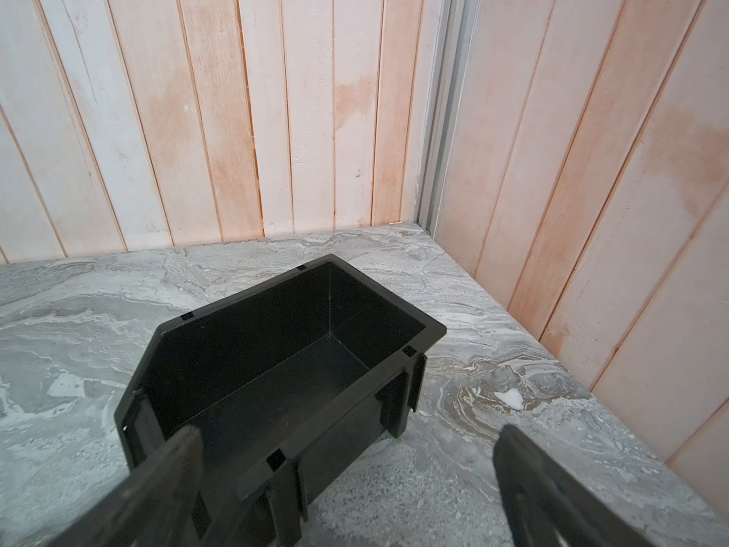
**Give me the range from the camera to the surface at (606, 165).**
Approximately 275 mm.

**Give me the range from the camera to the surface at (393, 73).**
Approximately 433 mm.

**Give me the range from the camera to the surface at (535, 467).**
Approximately 78 mm.

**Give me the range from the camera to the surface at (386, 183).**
Approximately 501 mm.

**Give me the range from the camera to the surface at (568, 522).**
Approximately 67 mm.

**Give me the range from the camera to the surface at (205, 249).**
Approximately 444 mm.

